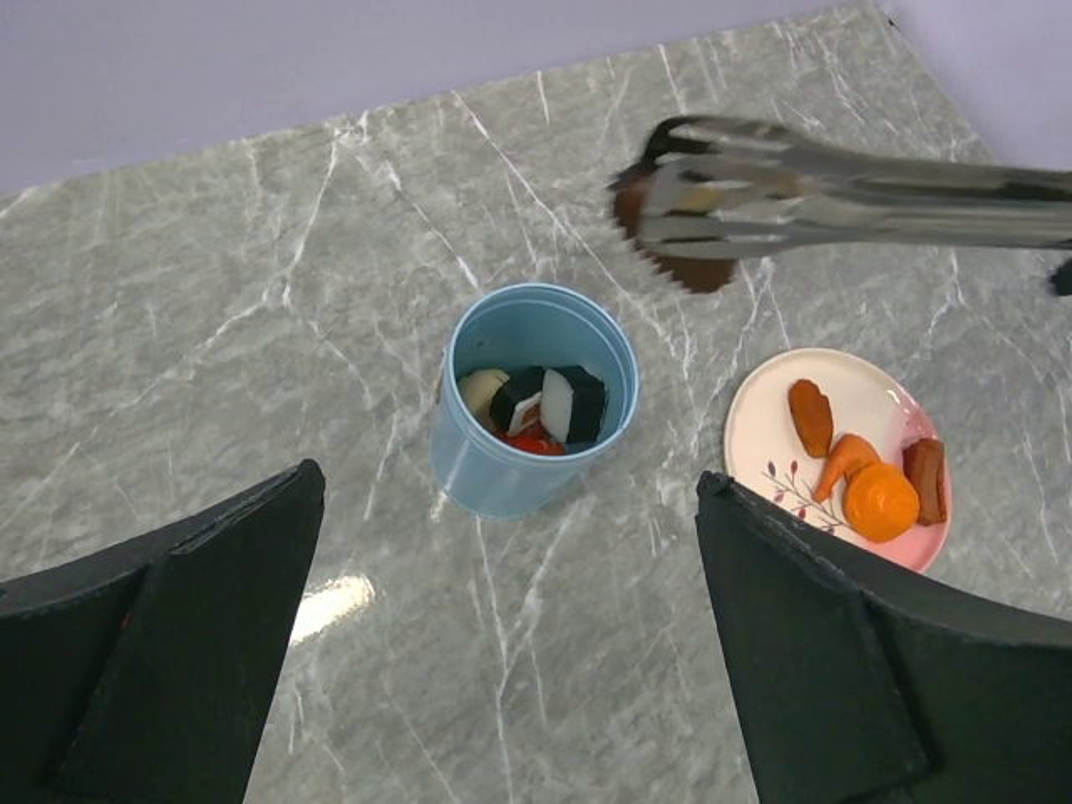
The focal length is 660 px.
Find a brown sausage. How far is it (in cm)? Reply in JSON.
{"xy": [925, 459], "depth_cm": 54.6}
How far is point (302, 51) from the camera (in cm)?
50.5
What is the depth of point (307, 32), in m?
0.493
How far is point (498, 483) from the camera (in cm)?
39.7
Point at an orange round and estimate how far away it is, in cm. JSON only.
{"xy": [880, 494], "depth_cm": 50.8}
